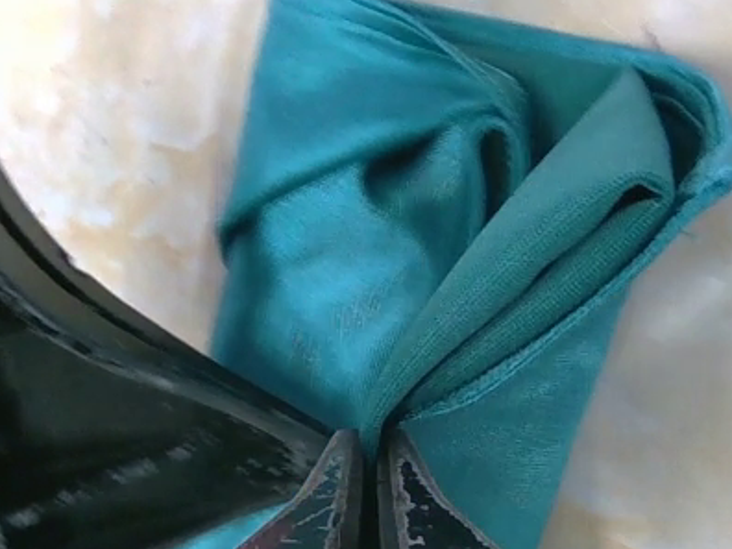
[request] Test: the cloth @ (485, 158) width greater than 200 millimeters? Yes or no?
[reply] No
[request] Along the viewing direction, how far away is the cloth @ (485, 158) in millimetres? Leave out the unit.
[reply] 176
